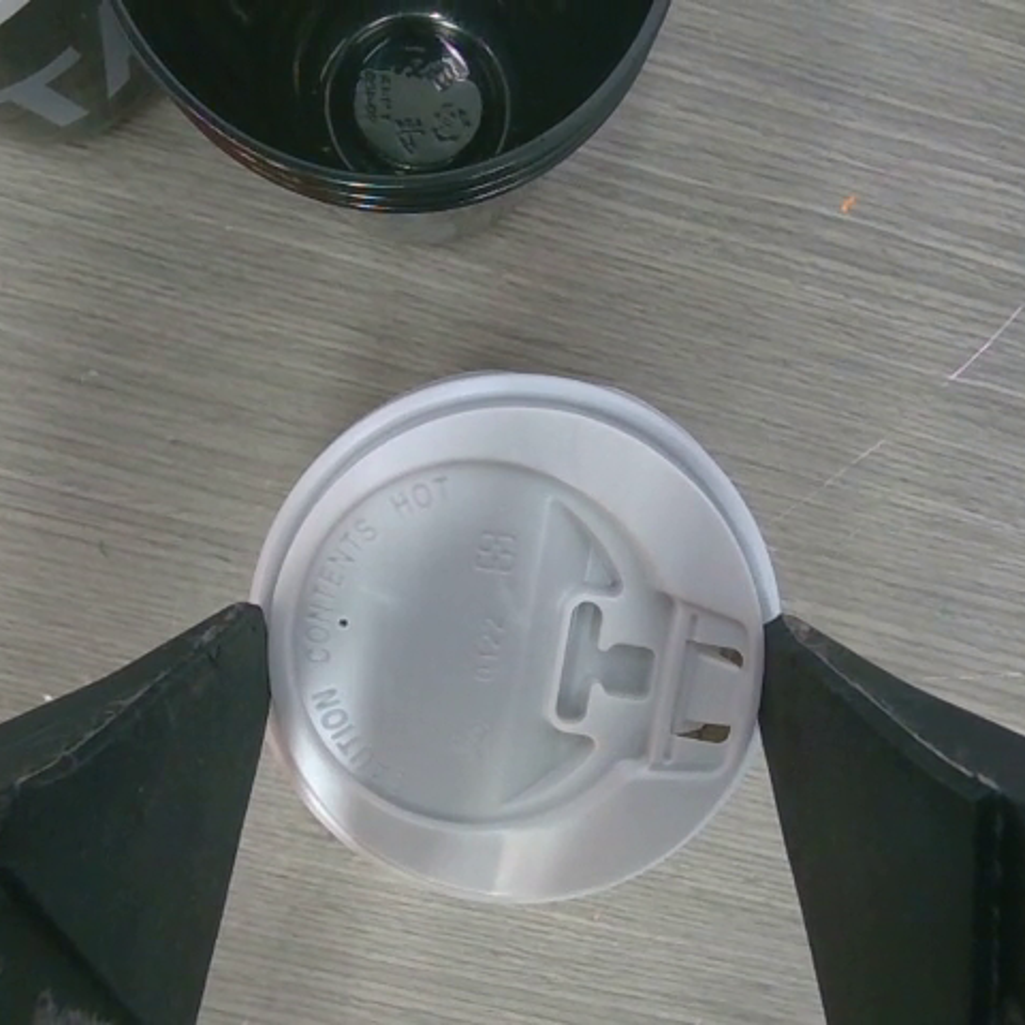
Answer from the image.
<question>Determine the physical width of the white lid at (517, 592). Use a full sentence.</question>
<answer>The estimated width of the white lid at (517, 592) is 80 mm.</answer>
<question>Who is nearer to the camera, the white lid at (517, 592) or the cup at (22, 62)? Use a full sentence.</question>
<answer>Between the white lid at (517, 592) and the cup at (22, 62), the lens is nearest to the white lid.</answer>
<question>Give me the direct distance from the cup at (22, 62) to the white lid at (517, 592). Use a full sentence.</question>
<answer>Taking depth into account, the cup at (22, 62) and the white lid at (517, 592) are 138 mm apart.</answer>
